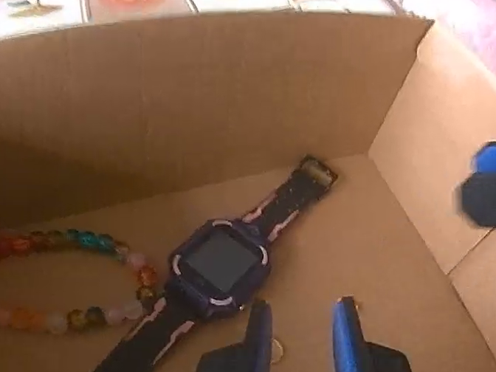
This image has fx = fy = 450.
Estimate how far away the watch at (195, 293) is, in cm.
21.3
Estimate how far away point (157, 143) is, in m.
0.216
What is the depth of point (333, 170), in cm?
28.2
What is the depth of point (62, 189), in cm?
20.5
